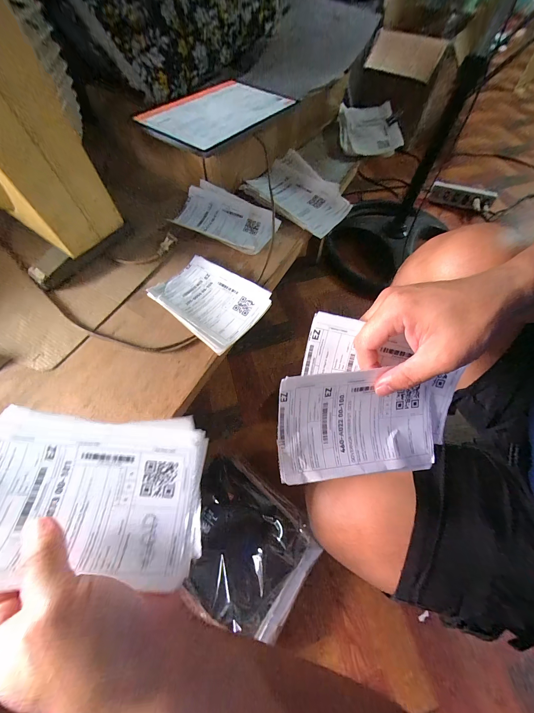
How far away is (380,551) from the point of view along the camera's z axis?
1.001 ft

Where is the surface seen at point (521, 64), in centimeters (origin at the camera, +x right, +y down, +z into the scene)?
(162.3, -185.5, 165.8)

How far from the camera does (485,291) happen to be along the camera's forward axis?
0.652 feet

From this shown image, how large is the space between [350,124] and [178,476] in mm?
742

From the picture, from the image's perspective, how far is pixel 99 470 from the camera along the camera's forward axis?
198 mm

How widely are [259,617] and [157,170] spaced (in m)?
0.809

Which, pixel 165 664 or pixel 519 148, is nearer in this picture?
pixel 165 664

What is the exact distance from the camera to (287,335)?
0.793 m

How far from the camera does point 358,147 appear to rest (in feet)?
1.835

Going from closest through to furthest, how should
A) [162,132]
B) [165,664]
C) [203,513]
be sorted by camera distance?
[165,664] → [162,132] → [203,513]

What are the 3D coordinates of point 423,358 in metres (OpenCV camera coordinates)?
(0.125, 0.001, 0.208)

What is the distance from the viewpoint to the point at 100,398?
0.318 metres

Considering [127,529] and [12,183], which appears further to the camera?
[12,183]

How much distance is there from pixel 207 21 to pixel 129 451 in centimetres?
74.9

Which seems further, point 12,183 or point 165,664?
point 12,183

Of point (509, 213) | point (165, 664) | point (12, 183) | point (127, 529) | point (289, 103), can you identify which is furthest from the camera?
point (509, 213)

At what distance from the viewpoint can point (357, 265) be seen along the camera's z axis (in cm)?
93.7

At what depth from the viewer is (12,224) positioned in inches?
16.81

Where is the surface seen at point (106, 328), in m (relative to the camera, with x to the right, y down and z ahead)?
(-0.221, -0.038, 0.359)

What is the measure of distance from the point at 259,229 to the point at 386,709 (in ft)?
1.767

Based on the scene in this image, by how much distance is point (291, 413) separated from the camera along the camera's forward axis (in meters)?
0.230

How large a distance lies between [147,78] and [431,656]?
1.156m

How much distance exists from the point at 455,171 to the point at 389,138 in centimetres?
96.1
